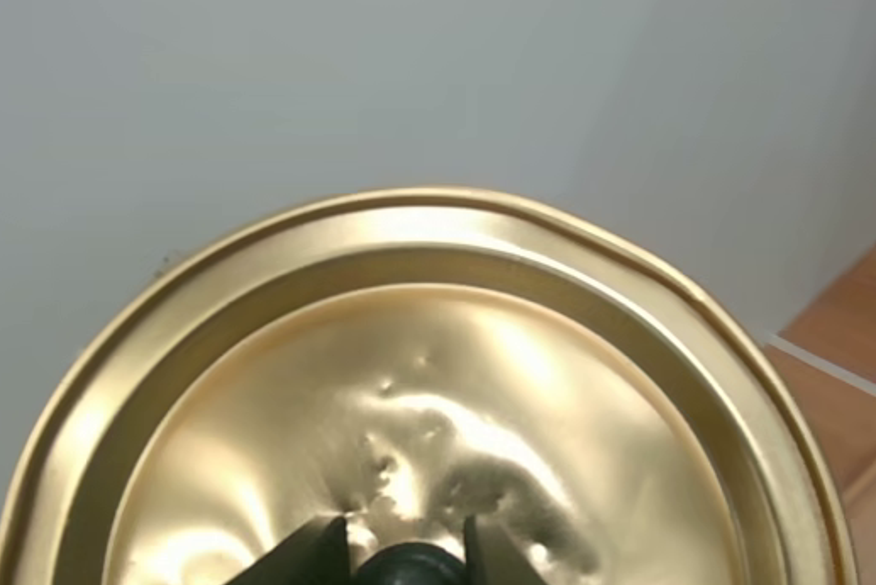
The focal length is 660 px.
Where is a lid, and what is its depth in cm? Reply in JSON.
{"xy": [410, 362], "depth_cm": 14.5}
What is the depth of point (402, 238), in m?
0.14
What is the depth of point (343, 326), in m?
0.15
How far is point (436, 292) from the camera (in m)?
0.15
